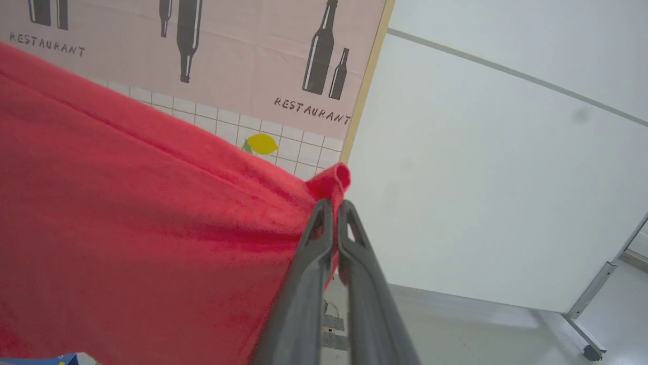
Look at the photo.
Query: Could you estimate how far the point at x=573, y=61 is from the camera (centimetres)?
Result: About 73.3 centimetres
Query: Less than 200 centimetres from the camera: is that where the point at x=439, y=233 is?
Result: Yes
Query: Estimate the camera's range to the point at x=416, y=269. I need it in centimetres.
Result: About 99.2 centimetres
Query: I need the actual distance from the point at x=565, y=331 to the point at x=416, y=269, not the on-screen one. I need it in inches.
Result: About 31.0 inches
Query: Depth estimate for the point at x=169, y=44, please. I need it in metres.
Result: About 0.556 metres
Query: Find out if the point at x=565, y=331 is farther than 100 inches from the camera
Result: No
